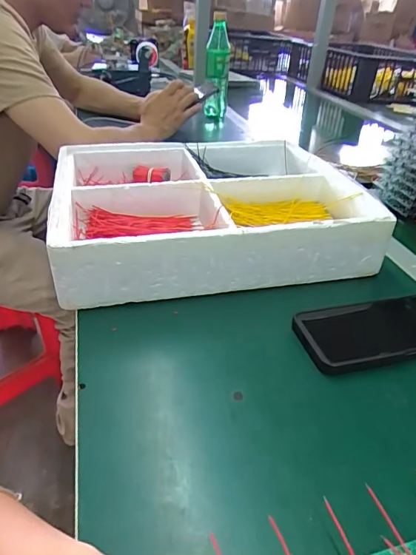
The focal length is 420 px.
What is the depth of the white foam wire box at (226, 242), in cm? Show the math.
Opposite edges: (48, 258), (395, 218)
Actual span ~ 47.9 cm
Span in the image = sqrt((395 - 48)**2 + (258 - 218)**2) = 349 px
Distance = focal length * actual span / span in the image = 420 * 47.9 / 349 = 57.6 cm
